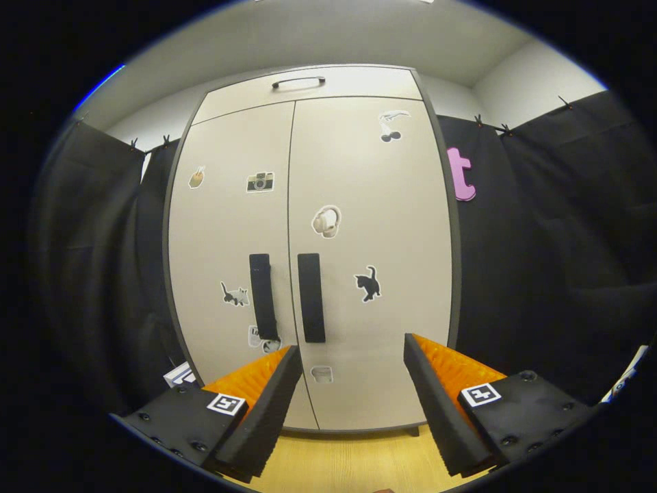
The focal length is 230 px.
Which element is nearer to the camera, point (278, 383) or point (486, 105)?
point (278, 383)

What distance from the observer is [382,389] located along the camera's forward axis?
1.060 ft

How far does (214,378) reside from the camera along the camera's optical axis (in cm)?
34.7

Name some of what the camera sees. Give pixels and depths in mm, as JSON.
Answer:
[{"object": "shoe cabinet", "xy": [312, 260], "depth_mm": 318}]

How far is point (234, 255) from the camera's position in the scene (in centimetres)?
34.7

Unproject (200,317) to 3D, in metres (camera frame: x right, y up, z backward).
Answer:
(-0.246, -0.148, -0.347)

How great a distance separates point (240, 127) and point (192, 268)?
0.319 metres

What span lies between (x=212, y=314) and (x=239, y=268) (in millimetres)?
118

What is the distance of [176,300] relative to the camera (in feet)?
1.139

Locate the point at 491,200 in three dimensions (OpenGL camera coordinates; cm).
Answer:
(71.8, 23.9, -76.6)

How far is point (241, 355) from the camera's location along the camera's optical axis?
13.59 inches

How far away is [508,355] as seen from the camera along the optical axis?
0.699 metres

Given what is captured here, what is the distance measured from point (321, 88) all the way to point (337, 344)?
0.575 m

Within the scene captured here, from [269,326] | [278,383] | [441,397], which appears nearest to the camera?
[441,397]

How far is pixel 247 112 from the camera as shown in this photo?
357 millimetres

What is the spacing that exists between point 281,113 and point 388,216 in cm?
31.4

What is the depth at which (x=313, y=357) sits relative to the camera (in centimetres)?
33.5
